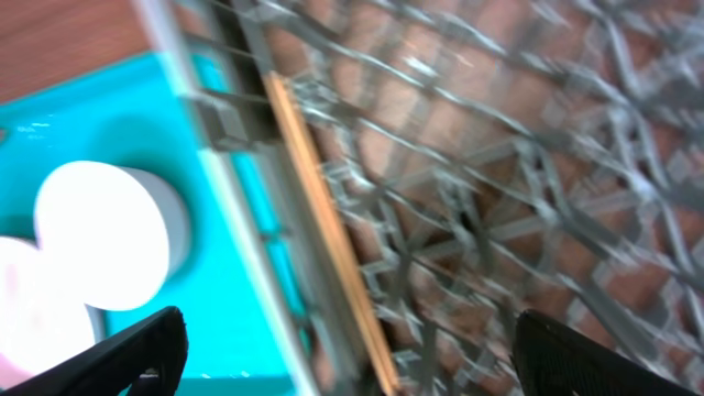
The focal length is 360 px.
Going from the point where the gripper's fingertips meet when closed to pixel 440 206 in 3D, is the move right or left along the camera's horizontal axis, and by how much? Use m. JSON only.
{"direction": "right", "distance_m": 0.062}

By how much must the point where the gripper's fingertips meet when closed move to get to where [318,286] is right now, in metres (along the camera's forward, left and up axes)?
(0.128, 0.019, -0.021)

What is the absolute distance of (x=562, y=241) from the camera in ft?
0.752

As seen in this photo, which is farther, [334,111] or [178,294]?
[178,294]

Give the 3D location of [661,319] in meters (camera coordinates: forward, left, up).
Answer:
(0.221, -0.196, -0.077)

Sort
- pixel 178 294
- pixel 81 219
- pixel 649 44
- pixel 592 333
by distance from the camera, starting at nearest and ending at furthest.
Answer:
pixel 649 44, pixel 592 333, pixel 81 219, pixel 178 294

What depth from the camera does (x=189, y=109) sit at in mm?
177

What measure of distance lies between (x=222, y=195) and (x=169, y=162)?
0.156m

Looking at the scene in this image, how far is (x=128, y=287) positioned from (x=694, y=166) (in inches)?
15.35

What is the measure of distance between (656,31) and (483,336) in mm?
212

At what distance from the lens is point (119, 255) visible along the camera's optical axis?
0.916ft

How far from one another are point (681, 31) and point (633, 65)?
0.026m

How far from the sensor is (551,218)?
225 millimetres

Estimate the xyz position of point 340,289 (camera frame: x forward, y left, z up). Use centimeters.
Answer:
(24.5, 0.6, -6.4)

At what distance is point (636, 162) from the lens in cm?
20.6

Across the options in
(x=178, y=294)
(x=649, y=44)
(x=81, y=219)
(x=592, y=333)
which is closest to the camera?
(x=649, y=44)

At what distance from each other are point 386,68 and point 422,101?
3.3 cm

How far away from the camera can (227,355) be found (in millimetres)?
327

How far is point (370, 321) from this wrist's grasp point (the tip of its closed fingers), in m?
0.173

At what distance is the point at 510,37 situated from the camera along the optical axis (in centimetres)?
21.6

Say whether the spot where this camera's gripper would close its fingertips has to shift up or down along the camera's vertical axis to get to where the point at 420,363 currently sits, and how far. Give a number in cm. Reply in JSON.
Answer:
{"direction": "down", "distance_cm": 6.1}

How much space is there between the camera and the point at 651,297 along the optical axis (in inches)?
8.70

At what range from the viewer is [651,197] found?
207mm

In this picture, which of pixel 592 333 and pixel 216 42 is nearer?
pixel 216 42

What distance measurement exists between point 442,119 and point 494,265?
0.345ft

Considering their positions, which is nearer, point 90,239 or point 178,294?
point 90,239

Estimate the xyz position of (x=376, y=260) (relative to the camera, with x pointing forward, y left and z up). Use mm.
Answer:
(263, -20, -47)
